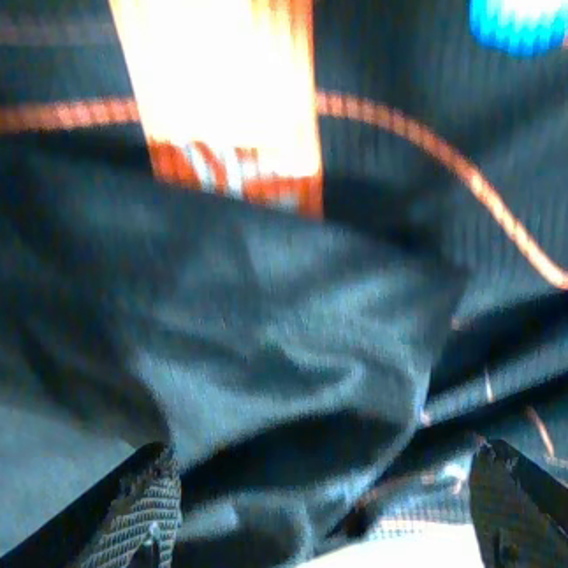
> Relative to the claw's center line in the wrist camera, how far up or down is the shirt at (285, 331)? Spell it out.
two centimetres up
> Quick one: depth of the shirt at (285, 331)? Spell it out.
nine centimetres
